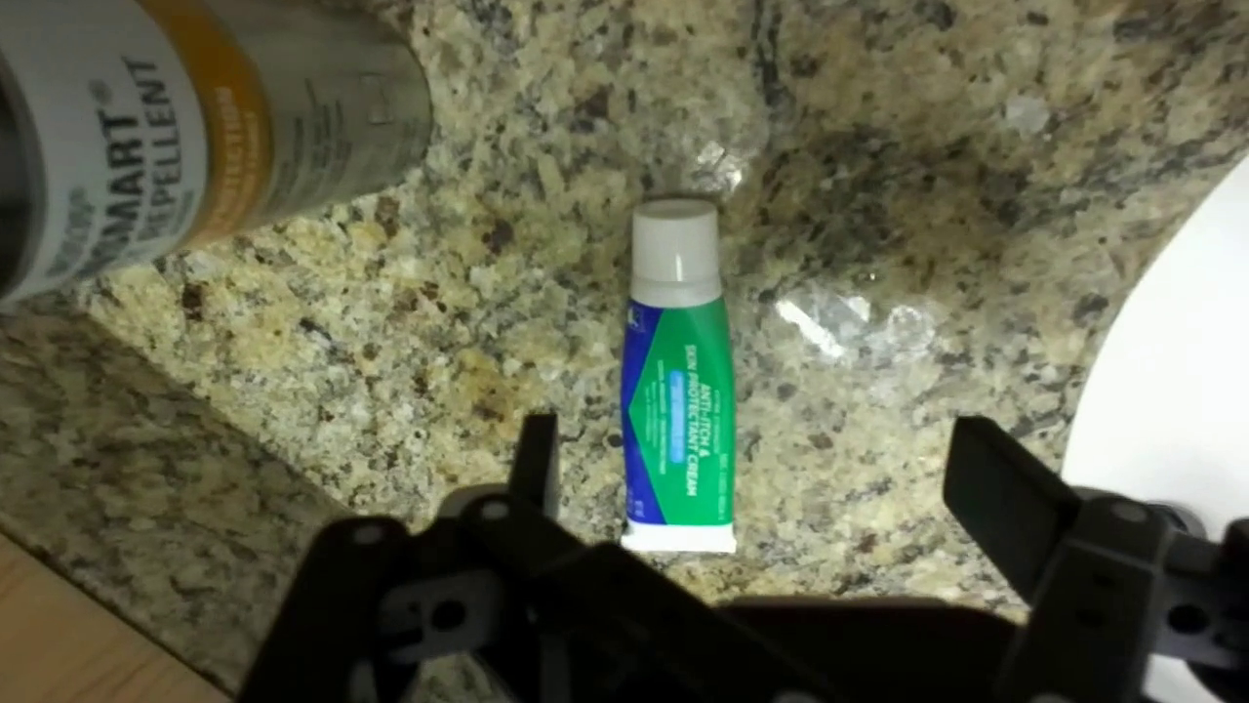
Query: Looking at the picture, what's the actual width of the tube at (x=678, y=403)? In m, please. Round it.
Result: around 0.03 metres
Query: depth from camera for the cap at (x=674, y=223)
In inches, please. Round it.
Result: around 7 inches
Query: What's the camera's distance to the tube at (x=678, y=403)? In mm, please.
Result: around 204 millimetres
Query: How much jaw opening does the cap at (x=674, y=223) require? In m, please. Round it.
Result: around 0.02 metres
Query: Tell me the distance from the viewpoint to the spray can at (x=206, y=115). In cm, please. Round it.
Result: around 12 centimetres
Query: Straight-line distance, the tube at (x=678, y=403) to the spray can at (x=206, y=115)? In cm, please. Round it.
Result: around 13 centimetres
